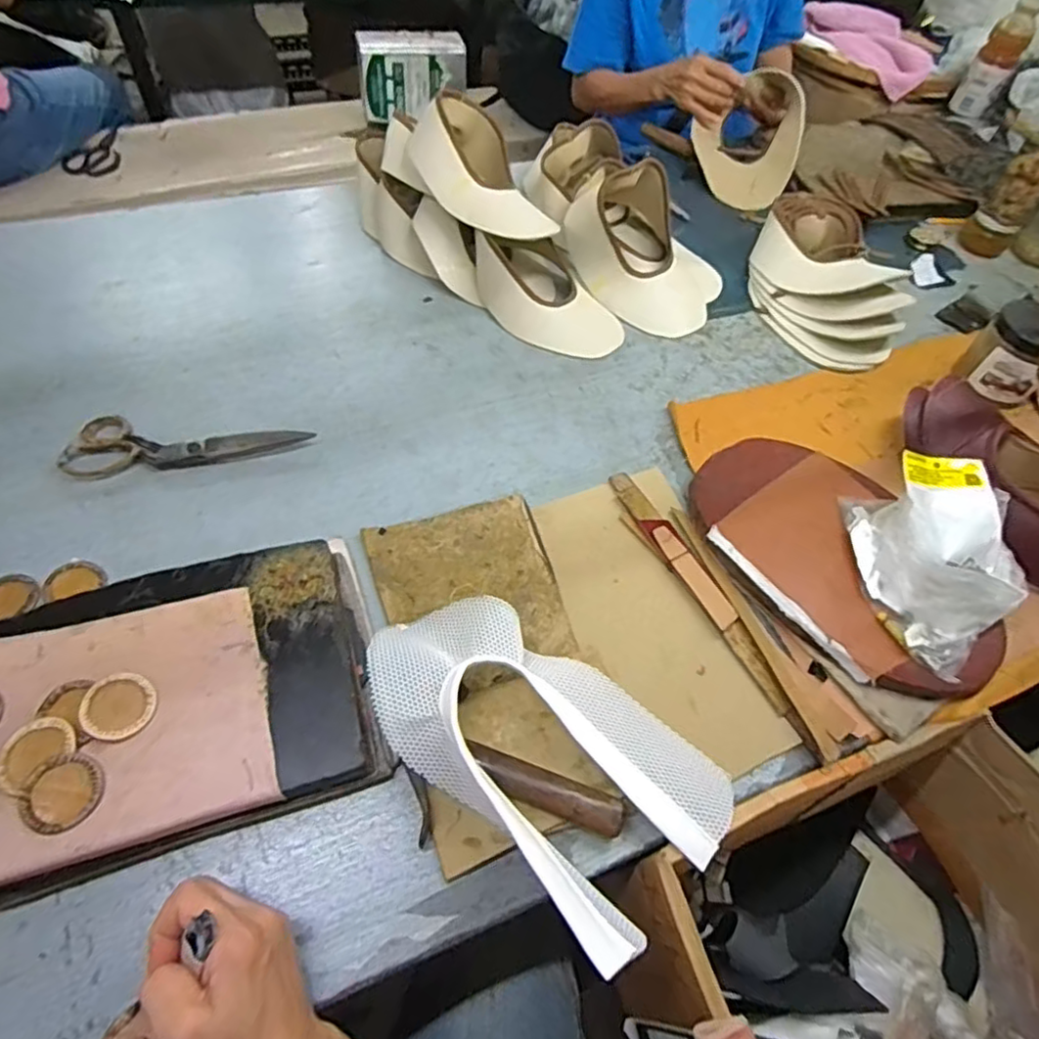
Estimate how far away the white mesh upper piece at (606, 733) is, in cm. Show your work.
Edges: (367, 645), (646, 946)
True size parallel to the image plane ≈ 30.4 cm
Apparent size = √((646 - 367)² + (946 - 645)²) = 410 px
Focal length ≈ 640 px
Distance = focal length × true size / apparent size = 640 × 30.4 / 410 = 47.5 cm
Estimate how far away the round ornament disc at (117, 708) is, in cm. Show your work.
Edges: (78, 708), (157, 708)
True size parallel to the image plane ≈ 5.5 cm
Apparent size = 157 - 78 = 79 px
Distance = focal length × true size / apparent size = 640 × 5.5 / 79 = 44.6 cm
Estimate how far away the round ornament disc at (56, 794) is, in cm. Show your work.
Edges: (30, 830), (97, 763)
True size parallel to the image plane ≈ 6.2 cm
Apparent size = √((97 - 30)² + (830 - 763)²) = 95 px
Distance = focal length × true size / apparent size = 640 × 6.2 / 95 = 41.8 cm
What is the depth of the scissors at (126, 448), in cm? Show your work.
Edges: (56, 464), (314, 433)
True size parallel to the image plane ≈ 25.8 cm
Apparent size = √((314 - 56)² + (464 - 433)²) = 260 px
Distance = focal length × true size / apparent size = 640 × 25.8 / 260 = 63.5 cm
